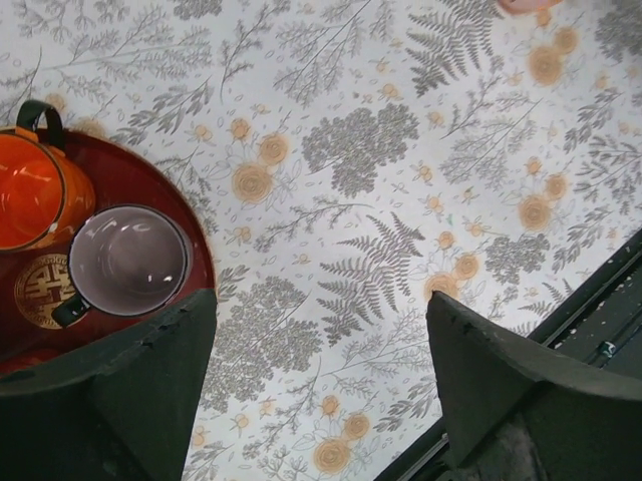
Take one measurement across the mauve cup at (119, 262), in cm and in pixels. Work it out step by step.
Real span ~ 8.6 cm
Endpoints: (111, 207), (127, 316)
Apparent span = sqrt((127 - 111)**2 + (316 - 207)**2) = 110 px
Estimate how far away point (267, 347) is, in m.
0.448
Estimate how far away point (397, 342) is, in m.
0.476
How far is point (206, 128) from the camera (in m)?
0.430
